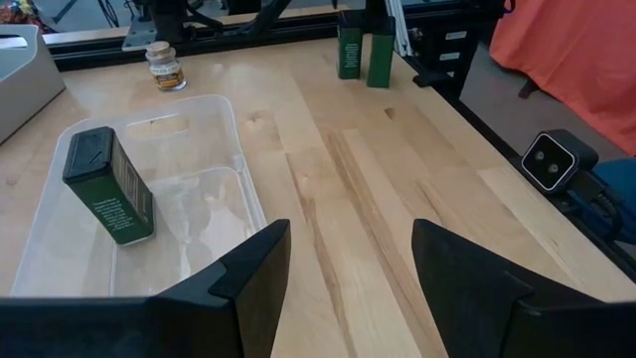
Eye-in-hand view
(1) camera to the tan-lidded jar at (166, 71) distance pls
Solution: about 45 cm
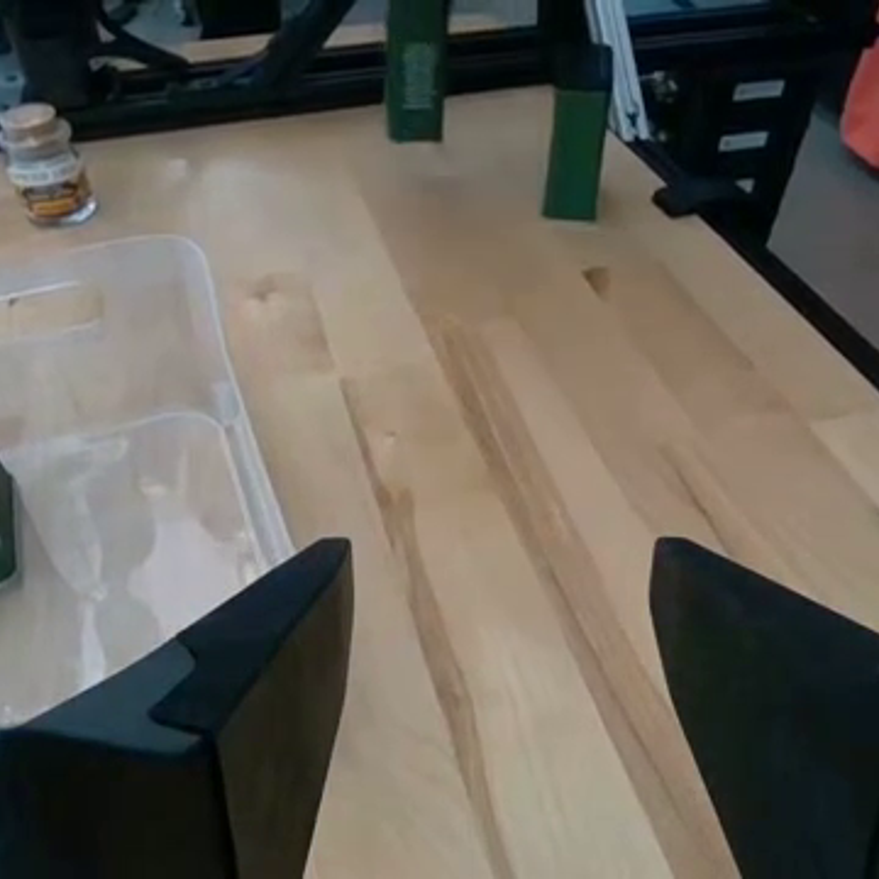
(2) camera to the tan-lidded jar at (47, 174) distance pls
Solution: about 45 cm
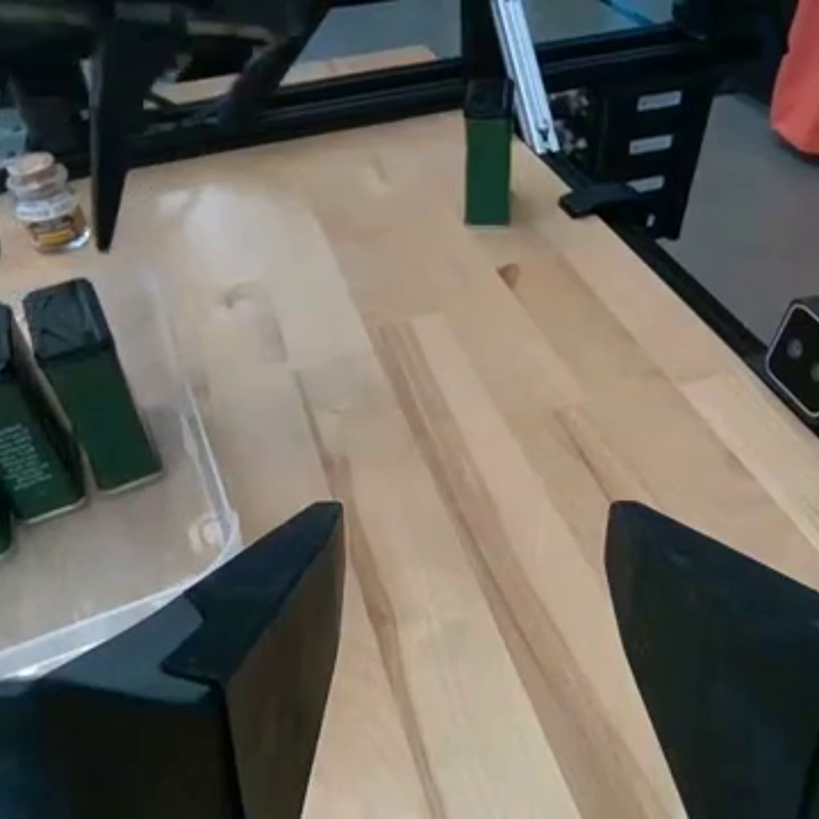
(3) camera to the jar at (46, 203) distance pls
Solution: about 50 cm
